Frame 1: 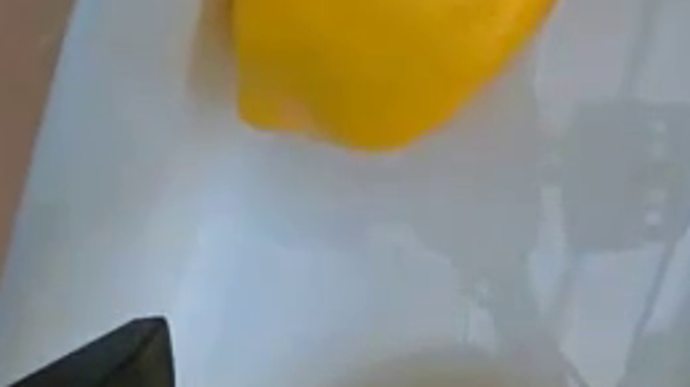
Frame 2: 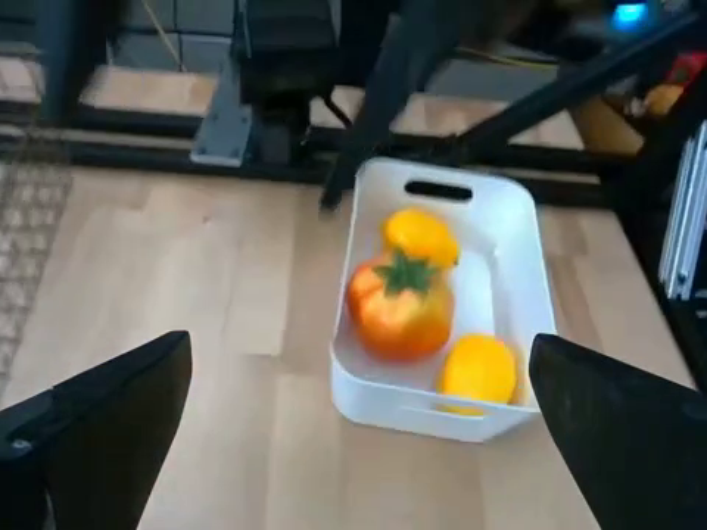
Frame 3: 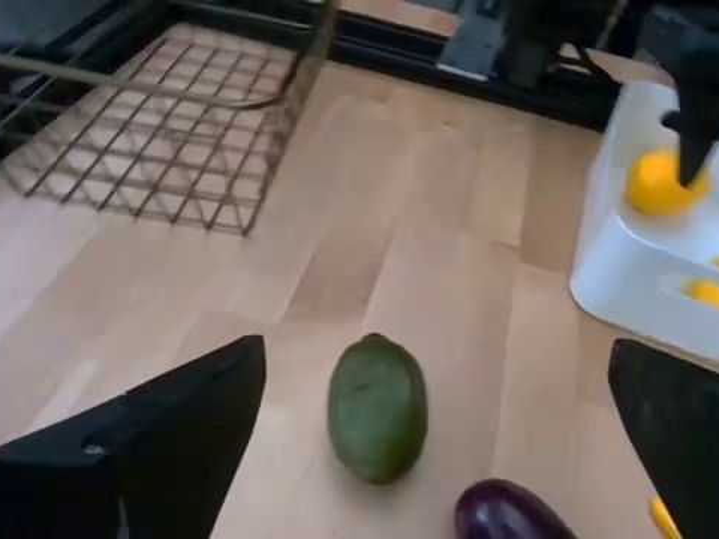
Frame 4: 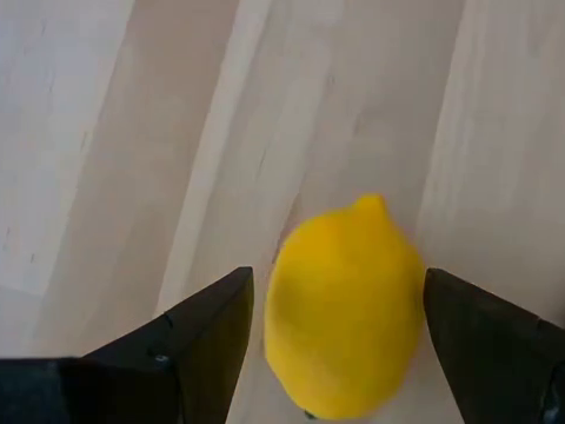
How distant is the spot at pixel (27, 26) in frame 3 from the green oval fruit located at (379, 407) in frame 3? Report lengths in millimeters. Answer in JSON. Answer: {"value_mm": 436}
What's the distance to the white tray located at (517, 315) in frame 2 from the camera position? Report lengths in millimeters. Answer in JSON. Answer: {"value_mm": 366}
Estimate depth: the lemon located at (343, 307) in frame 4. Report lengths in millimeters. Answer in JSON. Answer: {"value_mm": 109}
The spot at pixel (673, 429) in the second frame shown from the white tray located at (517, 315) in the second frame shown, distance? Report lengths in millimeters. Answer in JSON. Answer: {"value_mm": 302}
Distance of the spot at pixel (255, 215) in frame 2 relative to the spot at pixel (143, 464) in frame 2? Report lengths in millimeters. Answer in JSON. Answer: {"value_mm": 373}
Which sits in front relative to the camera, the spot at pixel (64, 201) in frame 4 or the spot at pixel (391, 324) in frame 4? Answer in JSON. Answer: {"value": "spot at pixel (391, 324) in frame 4"}
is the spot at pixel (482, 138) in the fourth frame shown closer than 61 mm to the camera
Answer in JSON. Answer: {"value": false}
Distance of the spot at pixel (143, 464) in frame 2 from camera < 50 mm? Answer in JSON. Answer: {"value": false}
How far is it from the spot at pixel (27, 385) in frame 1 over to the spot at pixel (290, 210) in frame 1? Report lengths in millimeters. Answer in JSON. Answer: {"value_mm": 110}
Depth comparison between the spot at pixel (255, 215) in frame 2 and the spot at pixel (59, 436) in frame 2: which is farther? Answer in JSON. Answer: {"value": "spot at pixel (255, 215) in frame 2"}
